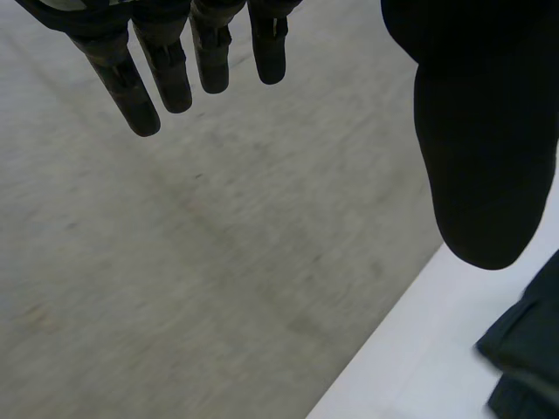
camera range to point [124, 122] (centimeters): 61.3
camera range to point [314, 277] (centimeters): 62.7
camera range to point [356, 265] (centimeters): 65.3
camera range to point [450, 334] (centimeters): 44.0
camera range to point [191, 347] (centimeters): 54.6
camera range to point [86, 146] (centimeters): 58.6
